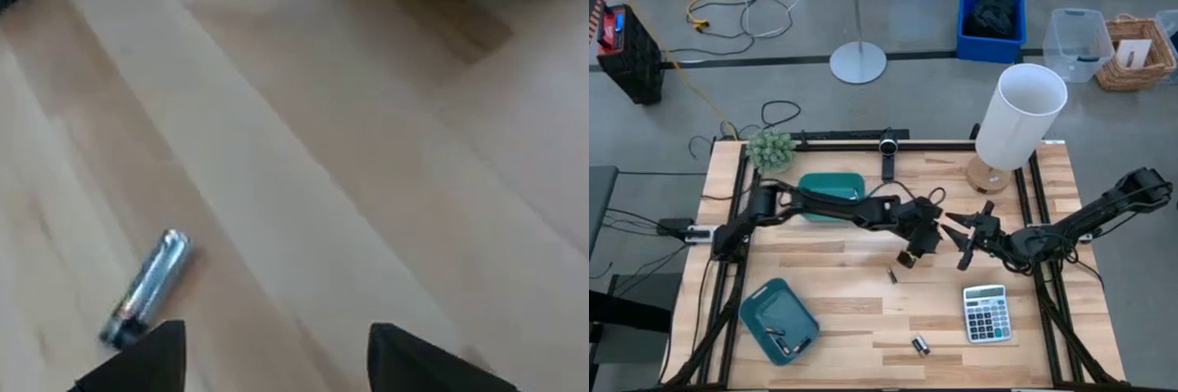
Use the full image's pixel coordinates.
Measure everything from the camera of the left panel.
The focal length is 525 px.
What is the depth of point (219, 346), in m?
0.186
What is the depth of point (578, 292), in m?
0.156
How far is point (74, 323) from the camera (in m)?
0.210
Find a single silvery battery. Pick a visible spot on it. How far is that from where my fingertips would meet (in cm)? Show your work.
Where the fingertips would meet: pixel (279, 346), depth ~ 11.0 cm
Single silvery battery: pixel (146, 288), depth ~ 19.6 cm
Ahead = object depth - fingertip depth = 19.6 - 11.0 = 8.6 cm
Right of the fingertips ~ -4.2 cm
Down from the fingertips ~ -0.7 cm
Total distance = sqrt(ahead**2 + right**2 + down**2) = sqrt(8.6**2 + (-4.2)**2 + (-0.7)**2) = 9.6 cm
